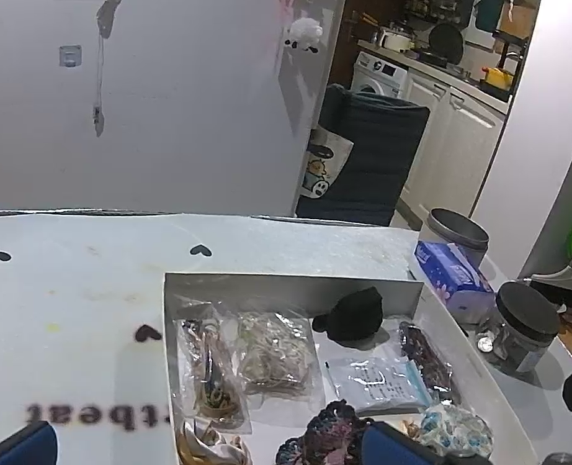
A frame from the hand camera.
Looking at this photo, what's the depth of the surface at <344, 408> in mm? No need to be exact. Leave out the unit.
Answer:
326
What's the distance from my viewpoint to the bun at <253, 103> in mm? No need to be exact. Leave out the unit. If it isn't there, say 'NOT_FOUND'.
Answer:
NOT_FOUND
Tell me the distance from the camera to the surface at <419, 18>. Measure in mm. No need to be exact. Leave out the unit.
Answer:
3100
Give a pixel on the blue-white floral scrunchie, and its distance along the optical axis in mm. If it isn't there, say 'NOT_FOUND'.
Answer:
<458, 426>, 354 millimetres
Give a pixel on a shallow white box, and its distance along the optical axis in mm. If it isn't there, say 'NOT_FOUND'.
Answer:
<297, 290>, 504 millimetres
